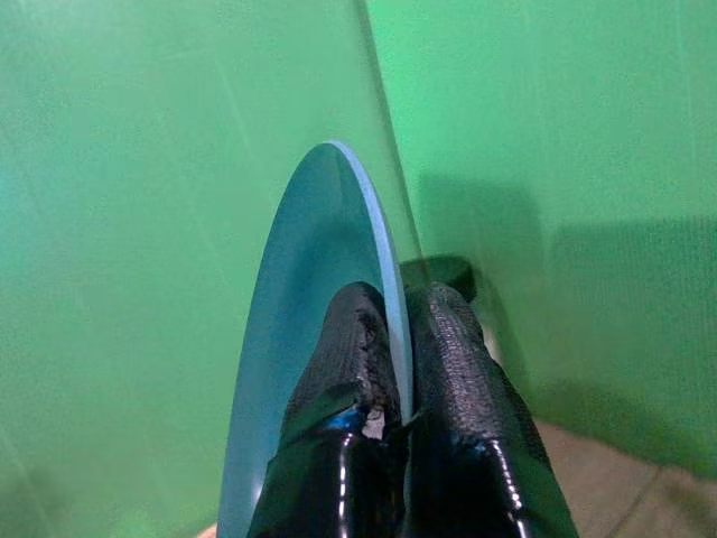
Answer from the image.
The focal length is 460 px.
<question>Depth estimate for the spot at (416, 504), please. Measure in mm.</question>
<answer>63 mm</answer>
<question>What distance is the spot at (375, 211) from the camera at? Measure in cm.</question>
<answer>9 cm</answer>
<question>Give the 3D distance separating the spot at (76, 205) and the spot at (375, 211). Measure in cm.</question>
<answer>36 cm</answer>
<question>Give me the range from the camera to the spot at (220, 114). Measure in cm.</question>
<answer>41 cm</answer>
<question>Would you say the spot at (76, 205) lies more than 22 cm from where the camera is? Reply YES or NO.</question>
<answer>YES</answer>
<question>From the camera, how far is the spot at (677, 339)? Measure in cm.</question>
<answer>30 cm</answer>
